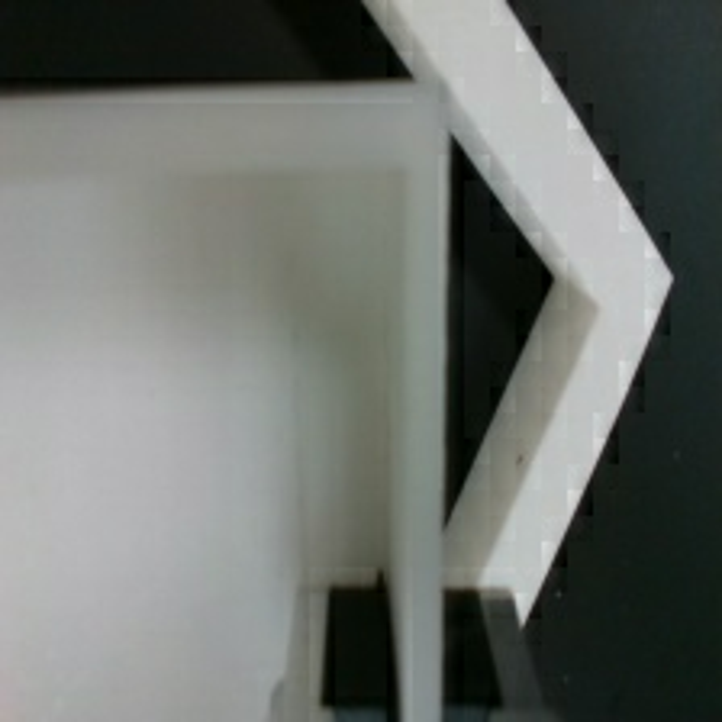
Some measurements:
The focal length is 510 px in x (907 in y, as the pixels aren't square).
**Question:** How far is it from the surface at (278, 40) over to the surface at (572, 452)?
**Answer:** That's roughly 12.6 cm.

**Question:** How far is it from the surface at (694, 191) over to the surface at (623, 220)?
**Answer:** That's roughly 5.8 cm.

**Question:** How far is it from the surface at (626, 253) over to the surface at (249, 49)?
**Answer:** That's roughly 12.8 cm.

**Question:** Find the distance between the surface at (626, 253) and the camera.
**Answer:** It's roughly 16.8 cm from the lens.

